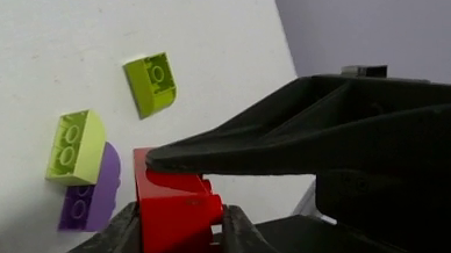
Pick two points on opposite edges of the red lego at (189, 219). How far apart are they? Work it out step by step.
Actual size ≈ 2.3 cm
Opposite edges: (142, 224), (221, 217)
Apparent size = √((221 - 142)² + (224 - 217)²) = 79 px
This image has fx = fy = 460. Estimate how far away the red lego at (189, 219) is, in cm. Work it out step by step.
Depth = focal length · actual size / apparent size = 460 · 2.3 / 79 = 13.4 cm
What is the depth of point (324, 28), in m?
0.652
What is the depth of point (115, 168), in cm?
32.1
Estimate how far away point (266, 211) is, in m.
0.553
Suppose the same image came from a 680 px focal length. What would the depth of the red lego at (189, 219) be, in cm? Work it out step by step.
Depth = focal length · actual size / apparent size = 680 · 2.3 / 79 = 19.8 cm
